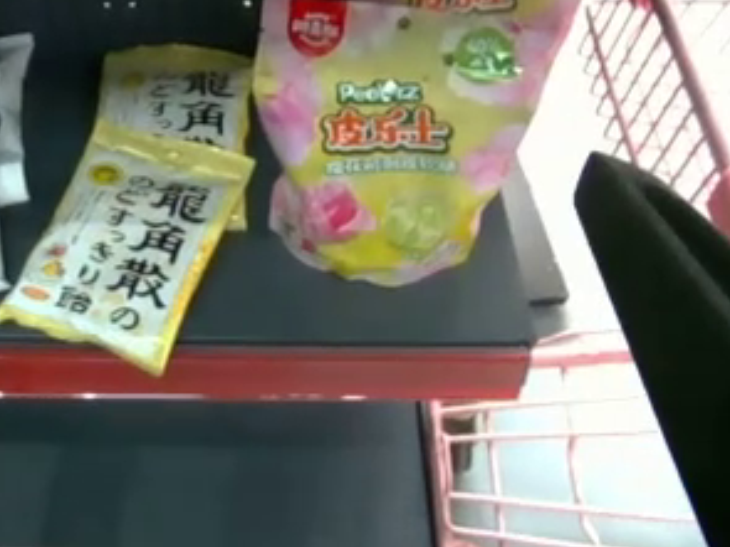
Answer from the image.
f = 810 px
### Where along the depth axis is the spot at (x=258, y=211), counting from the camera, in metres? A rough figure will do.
about 0.63 metres

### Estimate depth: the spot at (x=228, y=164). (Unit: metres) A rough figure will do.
about 0.62 metres

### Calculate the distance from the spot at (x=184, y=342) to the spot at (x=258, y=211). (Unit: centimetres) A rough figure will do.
about 13 centimetres

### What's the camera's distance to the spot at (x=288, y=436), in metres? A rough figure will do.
about 0.94 metres

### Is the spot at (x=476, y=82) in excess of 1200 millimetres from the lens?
nope

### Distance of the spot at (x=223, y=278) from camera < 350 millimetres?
nope

